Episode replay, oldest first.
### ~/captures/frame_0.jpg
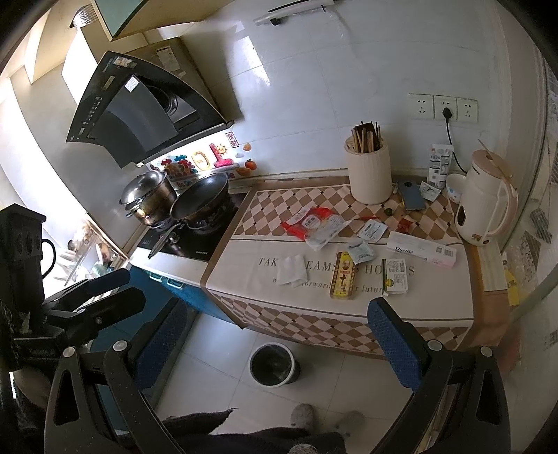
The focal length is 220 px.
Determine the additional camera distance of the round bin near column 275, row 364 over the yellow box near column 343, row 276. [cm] approx. 52.7 centimetres
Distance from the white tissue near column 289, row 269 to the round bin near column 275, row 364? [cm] approx. 77.3 centimetres
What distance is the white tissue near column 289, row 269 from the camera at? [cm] approx. 63.1 centimetres
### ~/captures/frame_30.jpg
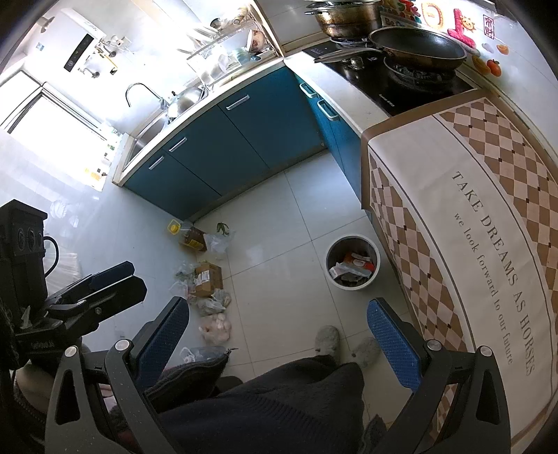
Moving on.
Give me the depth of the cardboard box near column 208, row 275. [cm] approx. 130.0 centimetres
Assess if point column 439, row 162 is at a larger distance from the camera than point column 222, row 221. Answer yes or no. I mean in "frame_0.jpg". no
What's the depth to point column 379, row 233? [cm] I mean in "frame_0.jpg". approx. 59.9 centimetres
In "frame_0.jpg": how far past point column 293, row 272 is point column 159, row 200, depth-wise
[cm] approx. 35.2 centimetres
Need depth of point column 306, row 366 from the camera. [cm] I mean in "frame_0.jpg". approx. 107.7 centimetres
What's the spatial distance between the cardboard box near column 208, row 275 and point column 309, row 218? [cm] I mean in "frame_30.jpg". approx. 73.8 centimetres
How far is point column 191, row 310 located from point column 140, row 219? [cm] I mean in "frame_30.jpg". approx. 69.9 centimetres
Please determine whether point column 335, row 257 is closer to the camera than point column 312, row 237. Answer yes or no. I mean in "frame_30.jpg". yes
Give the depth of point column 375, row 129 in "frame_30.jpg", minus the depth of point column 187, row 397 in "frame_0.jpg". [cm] -66.1 centimetres
